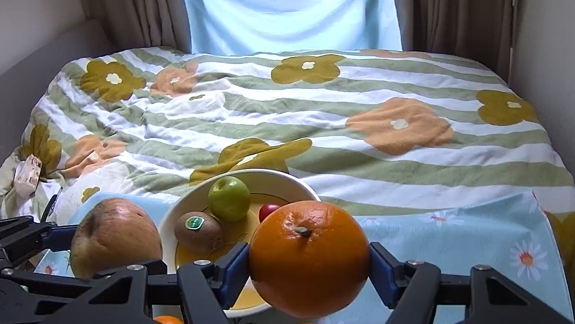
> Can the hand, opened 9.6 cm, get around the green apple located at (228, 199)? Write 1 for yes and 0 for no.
1
